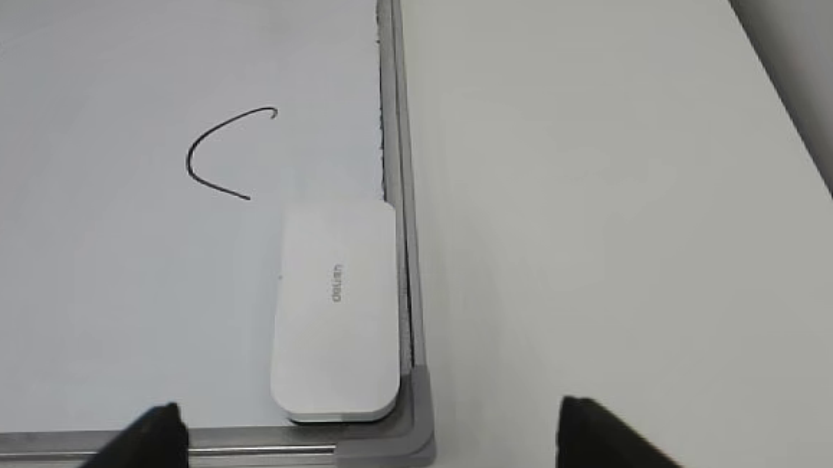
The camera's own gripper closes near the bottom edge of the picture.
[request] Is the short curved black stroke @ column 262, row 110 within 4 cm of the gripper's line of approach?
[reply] No.
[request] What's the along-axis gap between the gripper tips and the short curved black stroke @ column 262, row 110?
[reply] 38.9 cm.
